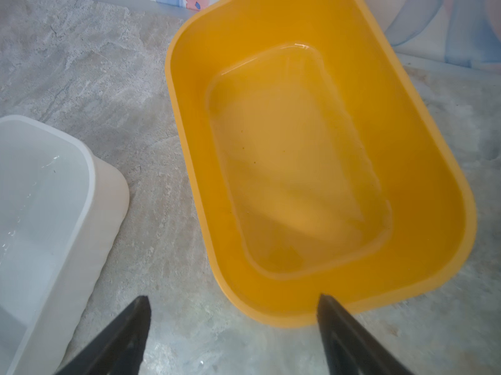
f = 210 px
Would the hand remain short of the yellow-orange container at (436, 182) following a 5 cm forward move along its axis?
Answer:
yep
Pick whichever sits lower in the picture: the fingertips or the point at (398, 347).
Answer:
The point at (398, 347) is lower in the picture.
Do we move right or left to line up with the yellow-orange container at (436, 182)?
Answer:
Right, as far as I can tell.
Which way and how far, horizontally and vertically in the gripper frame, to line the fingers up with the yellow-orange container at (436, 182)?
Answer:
It's 13.3 cm right and 2.9 cm up in the gripper's frame.
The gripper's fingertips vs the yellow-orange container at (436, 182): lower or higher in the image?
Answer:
The gripper's fingertips are lower in the image.
